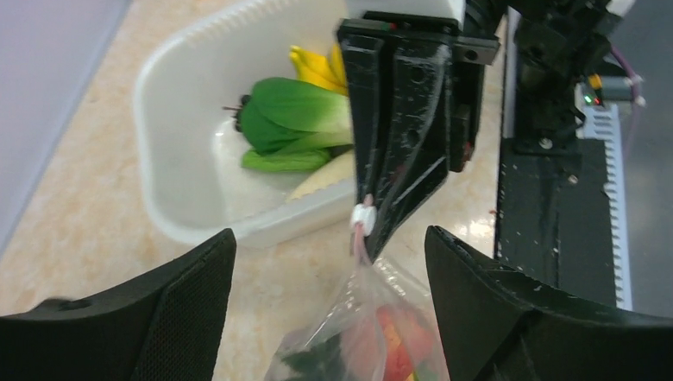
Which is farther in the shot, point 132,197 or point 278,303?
point 132,197

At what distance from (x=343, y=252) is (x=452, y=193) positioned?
154 mm

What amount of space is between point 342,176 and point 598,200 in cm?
29.2

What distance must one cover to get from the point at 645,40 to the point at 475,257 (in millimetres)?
557

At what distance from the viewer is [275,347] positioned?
0.44m

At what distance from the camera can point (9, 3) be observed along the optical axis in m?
0.56

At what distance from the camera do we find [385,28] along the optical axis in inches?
7.05

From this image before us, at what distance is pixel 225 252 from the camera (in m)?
0.12

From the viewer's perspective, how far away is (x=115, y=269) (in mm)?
518

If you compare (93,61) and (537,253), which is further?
(93,61)

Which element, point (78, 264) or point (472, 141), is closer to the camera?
point (472, 141)

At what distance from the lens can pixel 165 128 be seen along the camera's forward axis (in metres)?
0.45

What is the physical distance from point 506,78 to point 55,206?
704 mm

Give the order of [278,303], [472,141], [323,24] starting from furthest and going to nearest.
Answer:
[323,24] > [278,303] > [472,141]

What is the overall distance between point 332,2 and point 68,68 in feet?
1.71

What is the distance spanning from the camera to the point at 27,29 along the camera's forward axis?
0.59m

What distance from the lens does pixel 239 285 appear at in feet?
1.55

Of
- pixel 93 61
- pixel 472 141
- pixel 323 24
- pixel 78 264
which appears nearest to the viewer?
pixel 472 141

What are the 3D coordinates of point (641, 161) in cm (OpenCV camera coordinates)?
(35.1, -3.3, 42.8)

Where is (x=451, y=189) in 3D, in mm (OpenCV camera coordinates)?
(143, -1, 465)

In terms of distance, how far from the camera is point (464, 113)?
20.5cm

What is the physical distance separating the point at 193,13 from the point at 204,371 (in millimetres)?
741

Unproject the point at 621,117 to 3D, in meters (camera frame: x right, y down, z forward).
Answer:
(0.347, -0.088, 0.452)
